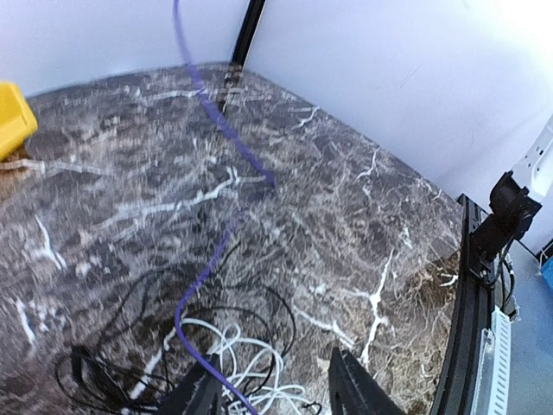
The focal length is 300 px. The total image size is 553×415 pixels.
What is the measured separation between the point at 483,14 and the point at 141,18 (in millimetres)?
726

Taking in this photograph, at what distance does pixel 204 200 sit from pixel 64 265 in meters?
0.167

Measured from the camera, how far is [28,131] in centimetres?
27.1

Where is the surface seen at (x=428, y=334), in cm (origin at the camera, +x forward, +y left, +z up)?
(28.3, -18.0, -14.2)

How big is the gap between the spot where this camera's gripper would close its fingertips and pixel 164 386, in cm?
13.5

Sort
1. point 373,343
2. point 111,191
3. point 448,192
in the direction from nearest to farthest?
point 373,343 → point 111,191 → point 448,192

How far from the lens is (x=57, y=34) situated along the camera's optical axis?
1.195 feet

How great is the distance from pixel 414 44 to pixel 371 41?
10.3 cm

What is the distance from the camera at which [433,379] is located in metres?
0.240

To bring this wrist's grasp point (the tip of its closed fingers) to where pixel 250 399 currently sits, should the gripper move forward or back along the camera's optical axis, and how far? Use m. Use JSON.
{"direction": "forward", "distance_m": 0.097}

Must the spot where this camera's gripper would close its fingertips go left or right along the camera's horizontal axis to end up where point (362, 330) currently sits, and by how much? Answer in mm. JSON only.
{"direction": "right", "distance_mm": 89}

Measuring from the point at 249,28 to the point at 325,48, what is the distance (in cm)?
23.8

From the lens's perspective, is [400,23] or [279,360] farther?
[400,23]

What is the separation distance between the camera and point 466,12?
1.452 feet

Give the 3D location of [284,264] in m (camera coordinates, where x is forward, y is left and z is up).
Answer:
(0.298, -0.015, -0.056)

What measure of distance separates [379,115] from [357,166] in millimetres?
249

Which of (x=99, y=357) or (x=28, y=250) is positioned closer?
(x=99, y=357)

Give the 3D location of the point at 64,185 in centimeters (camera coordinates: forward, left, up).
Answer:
(27.0, 22.4, 2.5)

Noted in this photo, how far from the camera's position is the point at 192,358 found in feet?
0.657

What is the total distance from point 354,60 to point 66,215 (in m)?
0.682

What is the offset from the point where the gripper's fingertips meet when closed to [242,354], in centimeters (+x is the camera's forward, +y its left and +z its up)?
(12.3, 2.4, -6.1)

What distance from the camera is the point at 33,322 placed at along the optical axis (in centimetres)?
16.7

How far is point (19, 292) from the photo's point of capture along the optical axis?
0.177m

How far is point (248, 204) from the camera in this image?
346 mm

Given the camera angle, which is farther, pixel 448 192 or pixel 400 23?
pixel 448 192

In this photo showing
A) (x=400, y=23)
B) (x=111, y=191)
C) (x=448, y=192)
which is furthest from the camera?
(x=448, y=192)

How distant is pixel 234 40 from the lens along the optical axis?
75.9 centimetres
